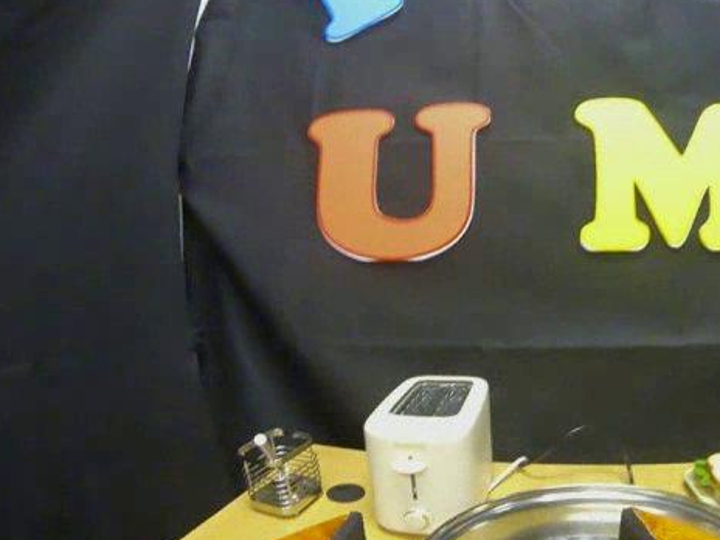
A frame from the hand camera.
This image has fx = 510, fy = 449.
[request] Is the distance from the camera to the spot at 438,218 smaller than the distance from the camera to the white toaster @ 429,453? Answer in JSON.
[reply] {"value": false}
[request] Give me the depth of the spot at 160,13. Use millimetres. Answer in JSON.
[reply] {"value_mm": 789}
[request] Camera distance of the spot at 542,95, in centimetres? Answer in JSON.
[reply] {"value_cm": 73.1}
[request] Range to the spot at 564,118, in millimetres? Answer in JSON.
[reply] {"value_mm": 720}
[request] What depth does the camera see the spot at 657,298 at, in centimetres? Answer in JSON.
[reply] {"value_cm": 66.0}
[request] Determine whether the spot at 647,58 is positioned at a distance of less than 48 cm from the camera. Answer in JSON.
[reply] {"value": false}
